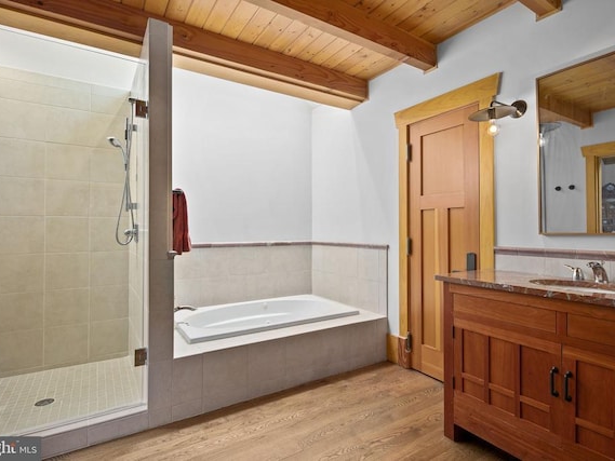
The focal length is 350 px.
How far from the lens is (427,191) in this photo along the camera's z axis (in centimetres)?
272

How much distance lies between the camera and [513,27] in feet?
7.07

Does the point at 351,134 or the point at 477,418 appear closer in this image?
the point at 477,418

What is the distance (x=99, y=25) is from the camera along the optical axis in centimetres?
213

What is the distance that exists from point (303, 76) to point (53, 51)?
6.11 ft

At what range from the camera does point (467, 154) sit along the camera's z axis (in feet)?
7.96

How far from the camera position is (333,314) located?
116 inches

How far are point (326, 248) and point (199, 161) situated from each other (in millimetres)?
1547

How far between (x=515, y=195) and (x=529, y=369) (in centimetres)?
106

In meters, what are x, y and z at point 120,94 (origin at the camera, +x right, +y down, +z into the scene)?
(-1.50, -1.09, 2.83)

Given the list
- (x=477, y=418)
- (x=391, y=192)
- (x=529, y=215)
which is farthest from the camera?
(x=391, y=192)

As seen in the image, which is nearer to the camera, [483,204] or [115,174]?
[483,204]

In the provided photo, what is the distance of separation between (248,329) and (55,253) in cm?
158

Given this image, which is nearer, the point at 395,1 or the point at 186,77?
the point at 395,1

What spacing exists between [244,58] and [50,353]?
263 cm

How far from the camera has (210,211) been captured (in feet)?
11.0

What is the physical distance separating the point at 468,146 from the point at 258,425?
2.25 metres

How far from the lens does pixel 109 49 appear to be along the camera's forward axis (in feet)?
7.88

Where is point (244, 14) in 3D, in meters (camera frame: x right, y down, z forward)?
(-0.40, -1.40, 2.27)

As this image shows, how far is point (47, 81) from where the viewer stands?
2.64m

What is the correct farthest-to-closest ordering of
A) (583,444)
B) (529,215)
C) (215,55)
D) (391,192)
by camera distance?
(391,192) > (215,55) > (529,215) > (583,444)

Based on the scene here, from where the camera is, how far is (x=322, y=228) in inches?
151

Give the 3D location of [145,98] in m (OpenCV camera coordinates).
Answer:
(-0.96, -0.78, 2.10)
